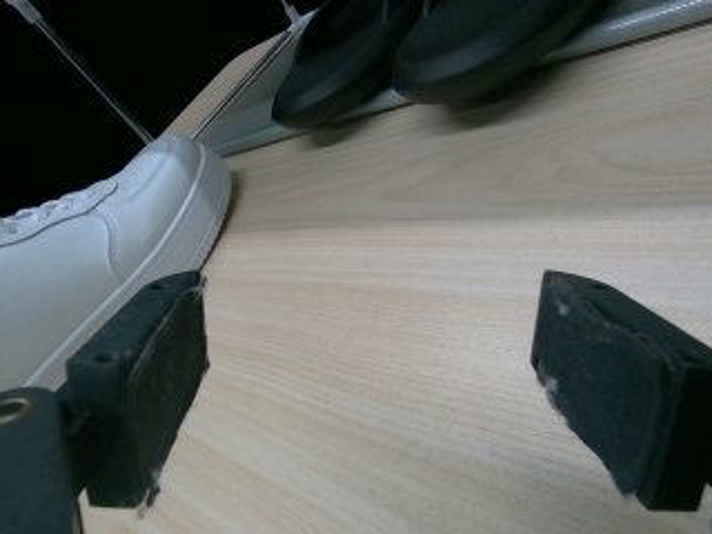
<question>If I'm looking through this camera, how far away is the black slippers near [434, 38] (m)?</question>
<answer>0.226</answer>
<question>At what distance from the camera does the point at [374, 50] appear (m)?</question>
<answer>0.279</answer>
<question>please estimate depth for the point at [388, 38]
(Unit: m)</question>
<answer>0.281</answer>
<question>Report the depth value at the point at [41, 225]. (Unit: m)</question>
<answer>0.250</answer>
